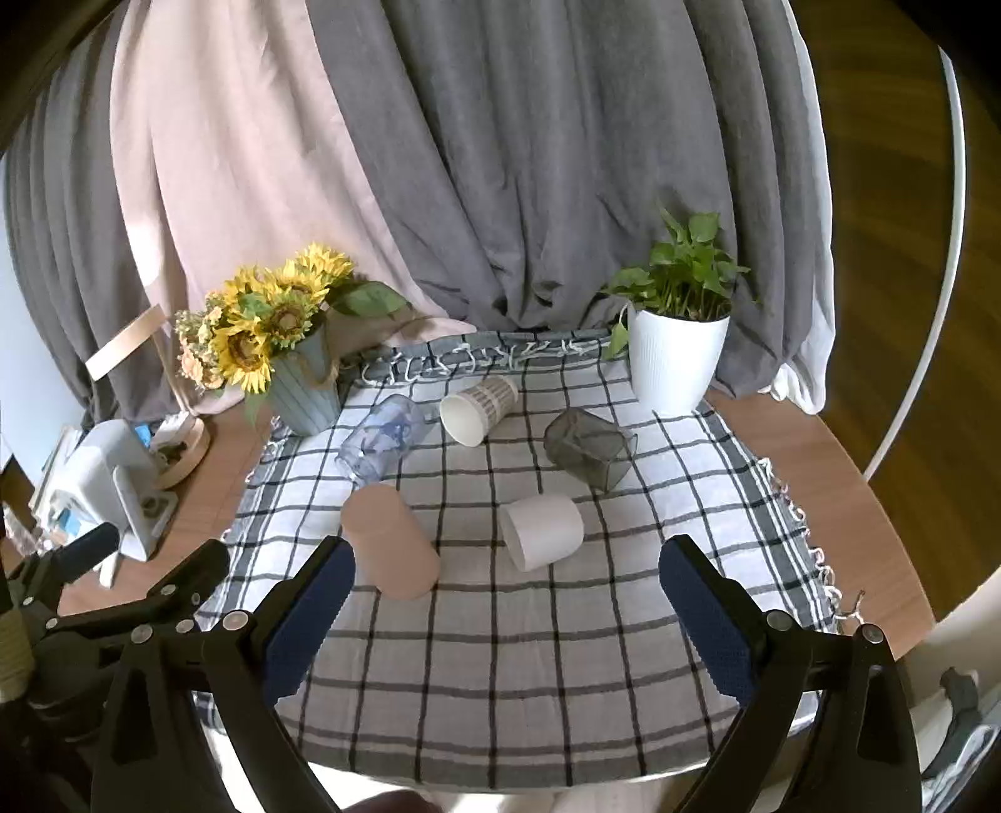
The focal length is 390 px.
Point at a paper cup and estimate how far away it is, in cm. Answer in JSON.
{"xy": [480, 410], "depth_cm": 47.2}
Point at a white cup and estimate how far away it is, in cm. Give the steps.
Position in the image: (541, 530)
Opposite edges: (532, 495), (553, 563)
Apparent size = √((553 − 532)² + (563 − 495)²) = 71 px
Actual size ≈ 6.6 cm
Depth = focal length × actual size ÷ apparent size = 390 × 6.6 ÷ 71 = 36.3 cm
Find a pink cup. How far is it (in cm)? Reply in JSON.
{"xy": [388, 541], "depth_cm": 29.6}
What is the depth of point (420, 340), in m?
0.665
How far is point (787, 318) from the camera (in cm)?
43.1
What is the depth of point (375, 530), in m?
0.289
